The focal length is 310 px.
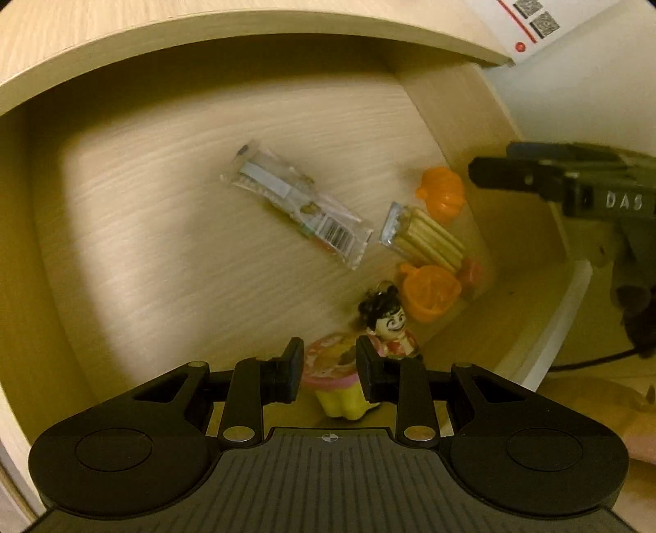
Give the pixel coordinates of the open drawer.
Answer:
(163,204)

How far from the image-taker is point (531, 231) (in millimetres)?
266

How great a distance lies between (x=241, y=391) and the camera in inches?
3.07

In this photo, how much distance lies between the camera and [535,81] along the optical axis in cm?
23.0

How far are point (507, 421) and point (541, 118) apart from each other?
1.103 ft

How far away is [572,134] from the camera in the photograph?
22.8 cm

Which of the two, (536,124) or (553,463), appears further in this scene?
(536,124)

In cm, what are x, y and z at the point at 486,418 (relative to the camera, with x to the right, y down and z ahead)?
(3.7, 3.5, 6.1)

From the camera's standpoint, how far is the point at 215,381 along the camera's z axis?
0.087 metres

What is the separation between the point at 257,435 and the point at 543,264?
31.7 centimetres

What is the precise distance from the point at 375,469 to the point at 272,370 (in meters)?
0.056

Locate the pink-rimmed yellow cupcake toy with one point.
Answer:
(340, 389)

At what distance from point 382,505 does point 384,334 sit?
0.177m

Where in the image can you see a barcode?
[335,233]

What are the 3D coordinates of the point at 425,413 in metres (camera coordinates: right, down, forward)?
(0.023, 0.035, 0.068)

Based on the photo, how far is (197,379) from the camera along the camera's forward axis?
8.2 centimetres

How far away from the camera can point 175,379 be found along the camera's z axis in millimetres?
81

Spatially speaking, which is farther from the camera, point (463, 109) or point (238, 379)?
point (463, 109)

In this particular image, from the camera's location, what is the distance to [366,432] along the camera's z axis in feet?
0.206

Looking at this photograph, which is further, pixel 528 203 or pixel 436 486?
pixel 528 203
